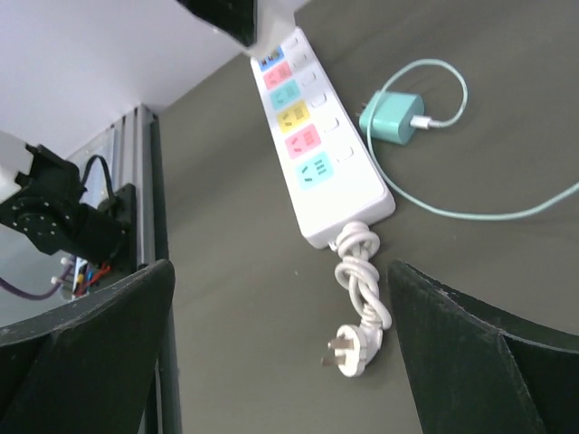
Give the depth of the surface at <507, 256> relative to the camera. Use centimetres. Approximately 24 centimetres.
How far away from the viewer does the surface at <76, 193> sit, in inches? Approximately 15 inches.
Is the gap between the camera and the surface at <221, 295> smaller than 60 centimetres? Yes.
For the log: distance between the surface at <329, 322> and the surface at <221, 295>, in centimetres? Approximately 12 centimetres.
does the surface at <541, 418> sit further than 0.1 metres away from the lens No.
